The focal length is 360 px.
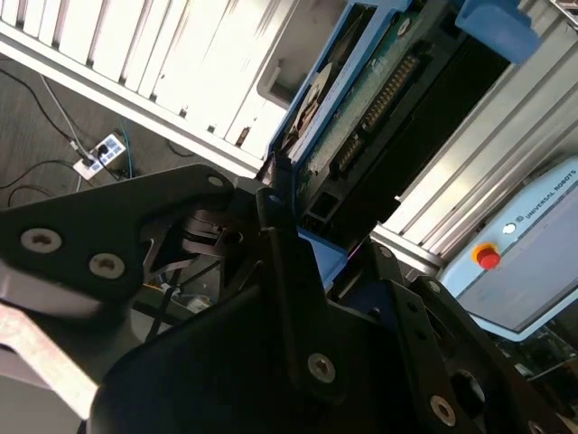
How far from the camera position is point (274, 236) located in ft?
0.307

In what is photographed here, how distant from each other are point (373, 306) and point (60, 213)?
8.2 centimetres

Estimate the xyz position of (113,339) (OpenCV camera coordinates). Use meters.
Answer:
(-0.032, 0.023, 0.065)

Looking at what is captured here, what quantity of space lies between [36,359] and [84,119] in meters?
1.491

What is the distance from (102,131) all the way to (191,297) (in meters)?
0.858

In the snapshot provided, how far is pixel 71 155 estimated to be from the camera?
139.9cm

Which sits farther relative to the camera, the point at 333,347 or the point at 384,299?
the point at 384,299

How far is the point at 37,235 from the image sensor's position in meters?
0.066

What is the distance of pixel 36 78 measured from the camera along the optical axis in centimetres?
124.9

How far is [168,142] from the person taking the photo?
1.360 meters

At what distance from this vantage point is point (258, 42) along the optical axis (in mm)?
414

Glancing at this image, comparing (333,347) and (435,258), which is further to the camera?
(435,258)

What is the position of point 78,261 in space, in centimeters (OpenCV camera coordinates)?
(-3.9, 0.9, 6.6)

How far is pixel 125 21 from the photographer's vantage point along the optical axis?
1.322ft

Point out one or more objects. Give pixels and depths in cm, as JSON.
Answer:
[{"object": "disk", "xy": [361, 118], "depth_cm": 11.6}]

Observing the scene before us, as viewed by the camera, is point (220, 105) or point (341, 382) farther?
point (220, 105)

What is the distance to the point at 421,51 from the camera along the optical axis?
10.2 centimetres

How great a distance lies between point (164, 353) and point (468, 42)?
10.7cm
